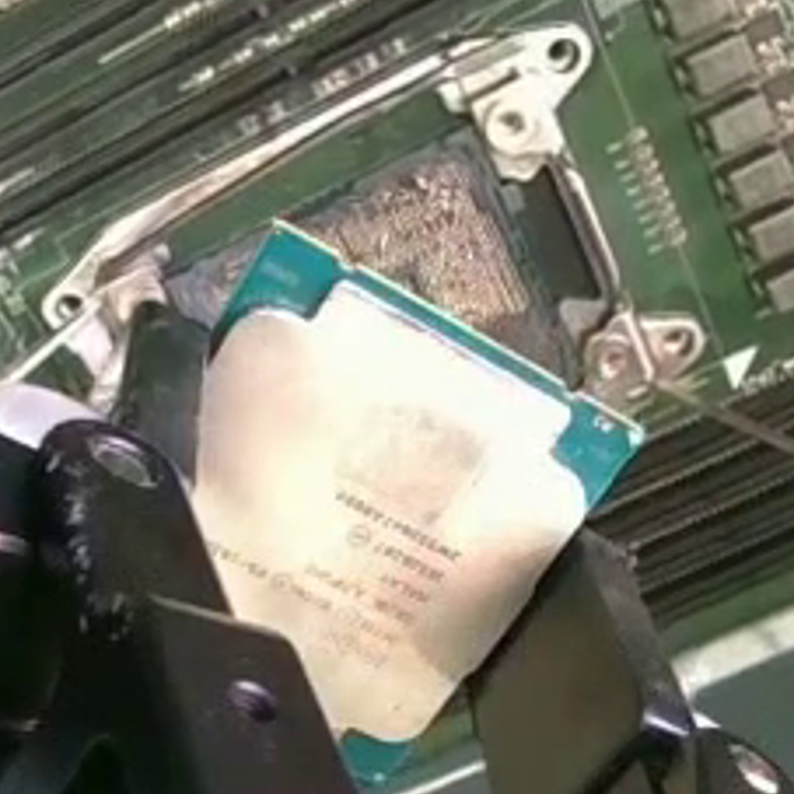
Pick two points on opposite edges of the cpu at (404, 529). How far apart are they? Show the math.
True span ~ 4.2 cm
Endpoints: (203, 383), (520, 613)
Span in pixels = sqrt((520 - 203)**2 + (613 - 383)**2) = 392 px
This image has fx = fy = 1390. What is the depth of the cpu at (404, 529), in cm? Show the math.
Distance from the camera = focal length * true span / span in pixels = 1390 * 4.2 / 392 = 14.9 cm
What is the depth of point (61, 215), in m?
0.241
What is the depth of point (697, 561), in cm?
27.3
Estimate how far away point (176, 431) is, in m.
0.126
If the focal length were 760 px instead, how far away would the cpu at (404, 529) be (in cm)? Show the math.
Distance from the camera = focal length * true span / span in pixels = 760 * 4.2 / 392 = 8.1 cm
